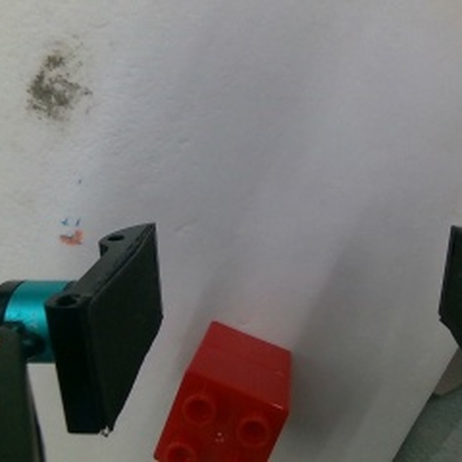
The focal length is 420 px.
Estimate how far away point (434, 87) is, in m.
0.125
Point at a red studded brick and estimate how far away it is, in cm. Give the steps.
Pixel: (226, 395)
Edge pixels: (180, 388), (282, 429)
Size in the image = √((282 - 180)² + (429 - 388)²) = 110 px
Actual size ≈ 2.9 cm
Depth = focal length × actual size / size in the image = 420 × 2.9 / 110 = 11.1 cm
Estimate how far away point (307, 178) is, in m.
0.133
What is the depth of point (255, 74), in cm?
12.9
